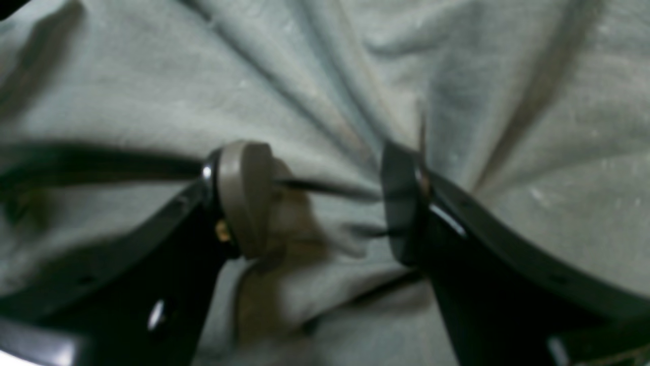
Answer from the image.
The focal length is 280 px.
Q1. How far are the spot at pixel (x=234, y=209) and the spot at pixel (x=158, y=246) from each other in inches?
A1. 0.9 in

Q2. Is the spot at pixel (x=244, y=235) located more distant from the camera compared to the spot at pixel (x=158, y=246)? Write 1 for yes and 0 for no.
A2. 1

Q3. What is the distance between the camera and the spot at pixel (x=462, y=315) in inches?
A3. 2.9 in

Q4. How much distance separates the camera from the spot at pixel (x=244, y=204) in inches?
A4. 3.3 in

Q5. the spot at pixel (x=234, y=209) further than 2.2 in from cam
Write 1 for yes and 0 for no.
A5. 1

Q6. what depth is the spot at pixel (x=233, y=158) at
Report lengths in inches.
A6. 3.2 in

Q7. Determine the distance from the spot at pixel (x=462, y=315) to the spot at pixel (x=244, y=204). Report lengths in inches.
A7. 2.6 in

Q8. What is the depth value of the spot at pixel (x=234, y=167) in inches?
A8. 3.2 in

